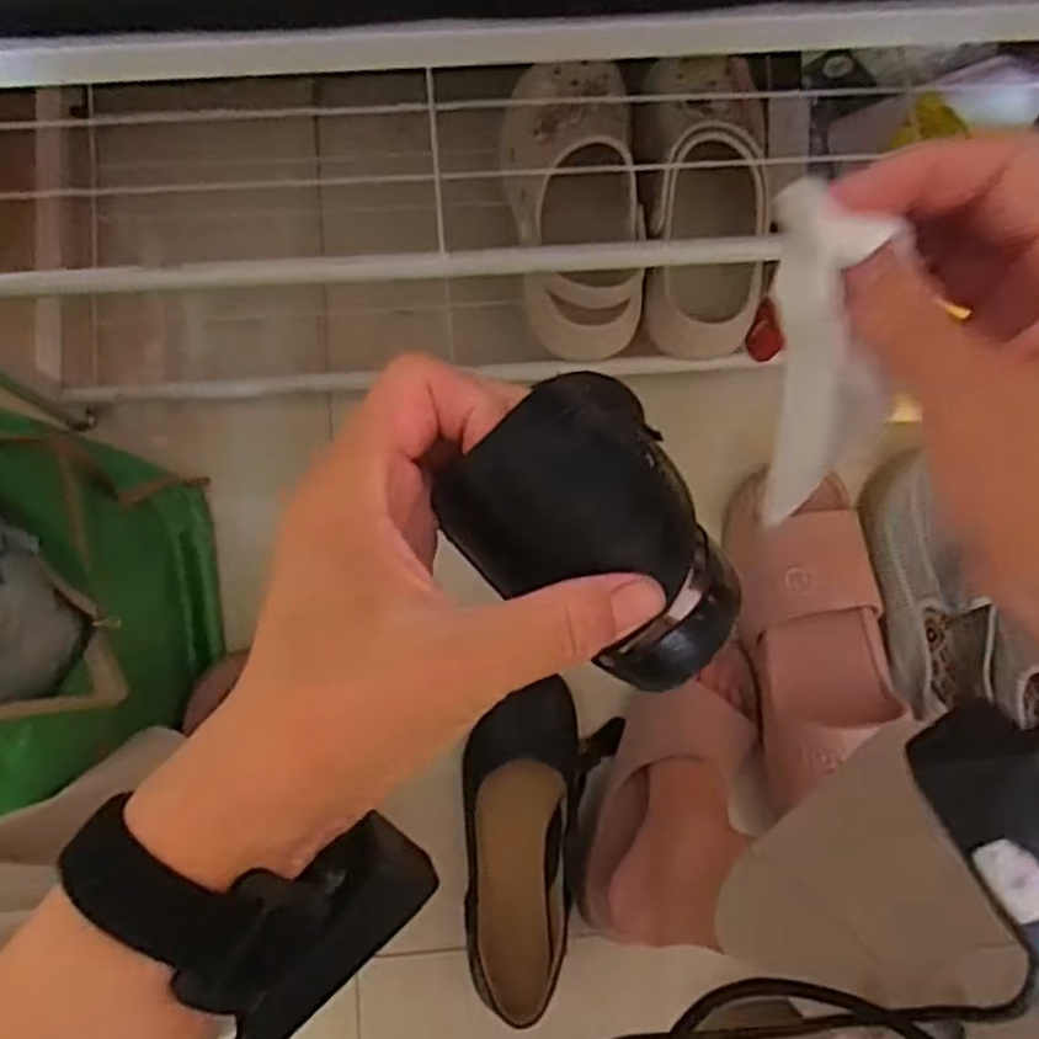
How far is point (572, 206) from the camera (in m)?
0.658
